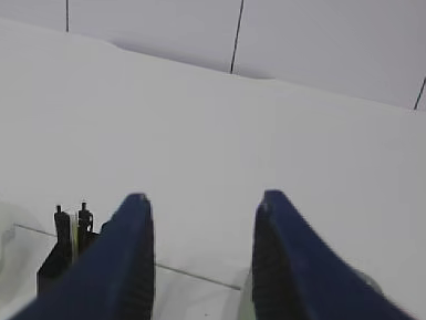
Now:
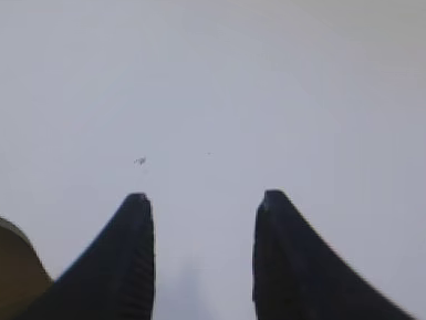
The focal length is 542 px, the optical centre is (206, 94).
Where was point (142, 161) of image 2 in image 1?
out of view
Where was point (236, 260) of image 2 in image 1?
out of view
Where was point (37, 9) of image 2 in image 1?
out of view
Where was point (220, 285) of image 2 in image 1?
out of view
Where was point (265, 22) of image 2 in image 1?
out of view
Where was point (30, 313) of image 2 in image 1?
on the gripper
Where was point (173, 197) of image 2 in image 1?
out of view
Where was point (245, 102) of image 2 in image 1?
out of view
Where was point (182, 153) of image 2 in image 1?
out of view
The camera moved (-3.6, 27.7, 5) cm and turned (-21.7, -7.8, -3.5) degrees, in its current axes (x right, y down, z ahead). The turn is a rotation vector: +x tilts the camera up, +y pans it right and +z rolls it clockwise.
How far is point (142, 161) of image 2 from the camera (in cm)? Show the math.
In image 1: out of view, so can't triangulate
Depth by eye ≈ 37.4 cm
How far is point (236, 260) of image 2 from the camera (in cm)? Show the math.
In image 1: out of view, so can't triangulate
Depth by eye ≈ 33.5 cm
